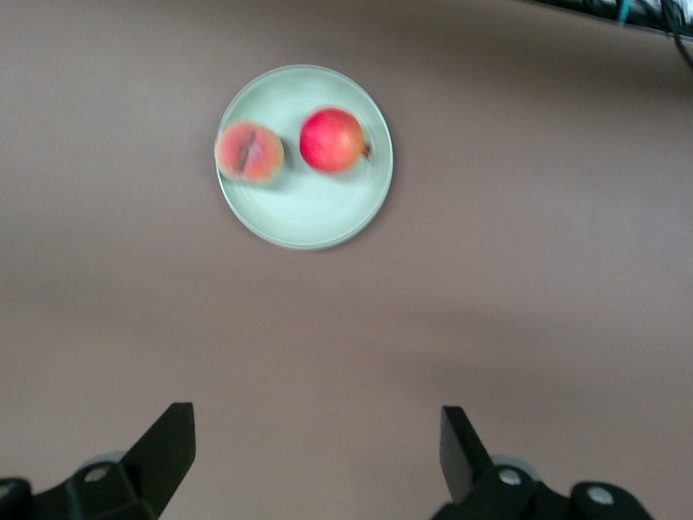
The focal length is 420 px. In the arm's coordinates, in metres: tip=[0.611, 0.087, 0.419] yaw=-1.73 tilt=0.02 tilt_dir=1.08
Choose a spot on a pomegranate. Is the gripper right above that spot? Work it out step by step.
Pomegranate: pixel (332, 145)
Spot straight below the gripper: (343, 272)
Gap right in the image ≈ -0.008 m
Gap up in the image ≈ 0.156 m
Image right, in the arm's axes = (cos(yaw), sin(yaw)) = (cos(-1.73), sin(-1.73)) = (-0.159, -0.987)
Image up, in the arm's axes = (-sin(yaw), cos(yaw)) = (0.987, -0.159)
Move = gap right × image right + gap up × image up = -0.008 × (-0.159, -0.987) + 0.156 × (0.987, -0.159) = (0.155, -0.017) m
Goal = tip + move = (0.611, 0.087) + (0.155, -0.017) = (0.766, 0.070) m
Distance to move = √(0.155² + (-0.017)²) = 0.156 m
Lined up (within 0.02 m)? 0.156 ≥ 0.02, so no
